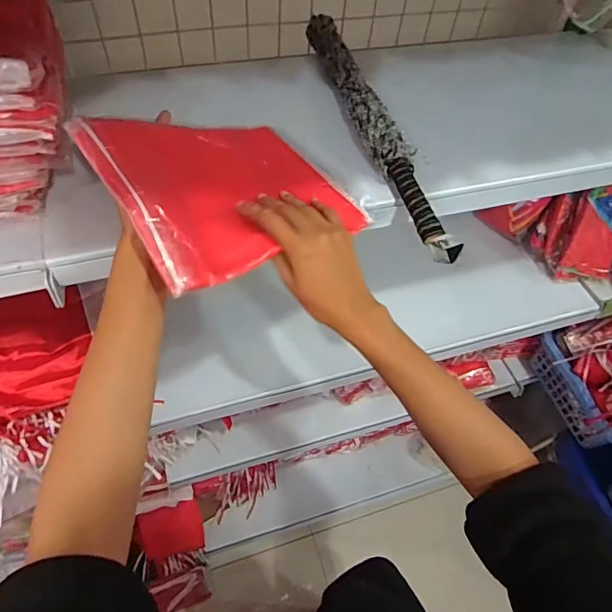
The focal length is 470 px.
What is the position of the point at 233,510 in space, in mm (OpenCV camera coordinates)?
(-195, 549, 1258)

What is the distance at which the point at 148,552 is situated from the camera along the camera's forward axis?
45.71 inches

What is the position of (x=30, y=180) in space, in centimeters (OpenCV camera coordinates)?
(-25.4, -11.6, 43.3)

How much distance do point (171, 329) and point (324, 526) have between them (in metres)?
0.837

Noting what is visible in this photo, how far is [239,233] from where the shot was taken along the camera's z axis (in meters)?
0.416

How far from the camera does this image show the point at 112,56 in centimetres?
64.8

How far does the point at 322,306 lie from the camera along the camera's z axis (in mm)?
418

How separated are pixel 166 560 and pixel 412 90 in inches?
46.50

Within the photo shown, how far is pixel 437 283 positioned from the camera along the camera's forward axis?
1061 mm

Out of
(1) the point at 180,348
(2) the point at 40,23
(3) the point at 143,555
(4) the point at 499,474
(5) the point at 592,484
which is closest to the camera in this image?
(4) the point at 499,474

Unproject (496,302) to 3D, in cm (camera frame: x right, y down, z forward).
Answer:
(41.0, -0.7, 101.1)

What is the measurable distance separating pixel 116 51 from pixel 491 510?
718mm

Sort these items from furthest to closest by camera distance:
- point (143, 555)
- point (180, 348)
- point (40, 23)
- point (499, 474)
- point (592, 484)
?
point (143, 555) → point (592, 484) → point (180, 348) → point (40, 23) → point (499, 474)

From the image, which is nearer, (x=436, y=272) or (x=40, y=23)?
(x=40, y=23)

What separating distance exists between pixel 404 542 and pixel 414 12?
125.1cm

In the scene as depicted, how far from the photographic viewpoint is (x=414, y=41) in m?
0.774

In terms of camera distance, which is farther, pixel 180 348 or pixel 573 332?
pixel 573 332

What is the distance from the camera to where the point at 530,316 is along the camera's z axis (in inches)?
38.52

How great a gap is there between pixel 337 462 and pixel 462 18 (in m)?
1.097

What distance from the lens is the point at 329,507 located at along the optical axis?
1.323 metres

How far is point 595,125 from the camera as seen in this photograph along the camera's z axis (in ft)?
2.279

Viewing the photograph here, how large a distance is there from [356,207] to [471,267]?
0.610 metres
